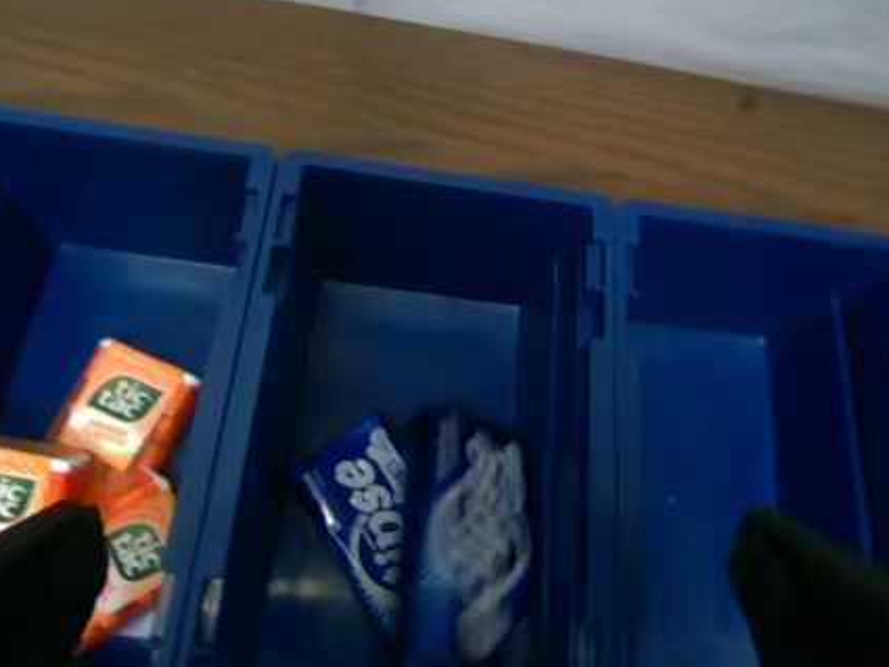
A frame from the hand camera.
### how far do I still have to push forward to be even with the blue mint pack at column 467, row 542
Approx. 73 millimeters.

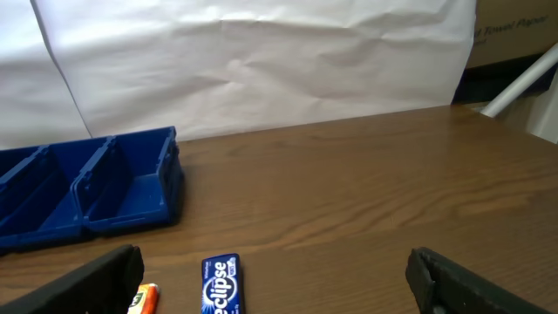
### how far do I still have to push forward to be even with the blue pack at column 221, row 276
Approx. 115 millimeters.

